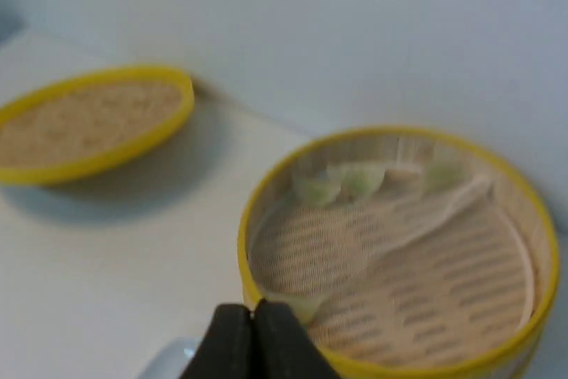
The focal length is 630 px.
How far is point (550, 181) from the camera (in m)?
0.578
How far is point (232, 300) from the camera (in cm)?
56.1
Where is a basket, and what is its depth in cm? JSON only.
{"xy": [470, 371], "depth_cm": 42.8}
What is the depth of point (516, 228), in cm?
54.4
